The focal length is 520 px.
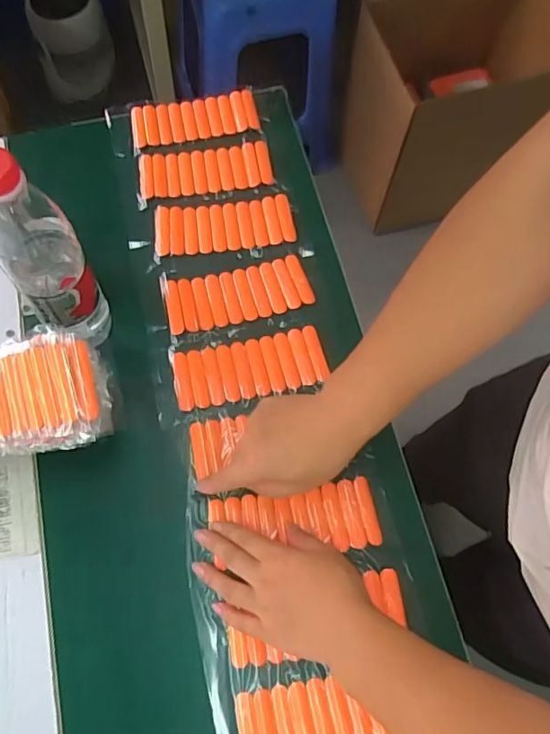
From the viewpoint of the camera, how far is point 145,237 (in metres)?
0.60

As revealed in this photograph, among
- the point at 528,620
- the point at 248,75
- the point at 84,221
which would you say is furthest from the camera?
the point at 248,75

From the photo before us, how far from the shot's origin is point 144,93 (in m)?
1.91

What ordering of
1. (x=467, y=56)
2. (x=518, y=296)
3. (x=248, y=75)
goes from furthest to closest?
(x=467, y=56), (x=248, y=75), (x=518, y=296)

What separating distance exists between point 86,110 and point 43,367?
1.69m

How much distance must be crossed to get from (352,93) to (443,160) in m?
0.39

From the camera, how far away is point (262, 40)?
1233mm

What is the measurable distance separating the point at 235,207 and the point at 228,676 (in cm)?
48.5

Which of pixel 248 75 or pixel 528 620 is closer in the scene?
pixel 528 620

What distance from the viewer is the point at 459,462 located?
0.56 meters

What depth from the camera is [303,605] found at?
36.4cm

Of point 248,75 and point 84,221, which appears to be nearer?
point 84,221

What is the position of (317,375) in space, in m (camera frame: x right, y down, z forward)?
(0.041, 0.011, 0.529)

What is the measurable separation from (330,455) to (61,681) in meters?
0.30

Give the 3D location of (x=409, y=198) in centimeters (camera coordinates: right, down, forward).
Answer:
(31.5, -39.7, 131.5)

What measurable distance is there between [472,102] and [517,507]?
38.35 inches

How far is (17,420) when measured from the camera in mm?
403

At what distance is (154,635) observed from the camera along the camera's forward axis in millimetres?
460

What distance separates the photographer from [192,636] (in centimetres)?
47.1

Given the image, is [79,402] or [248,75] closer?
[79,402]

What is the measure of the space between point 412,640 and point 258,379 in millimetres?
278

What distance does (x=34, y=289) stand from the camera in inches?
19.06

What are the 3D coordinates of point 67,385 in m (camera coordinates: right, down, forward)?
(-0.165, 0.016, 0.399)
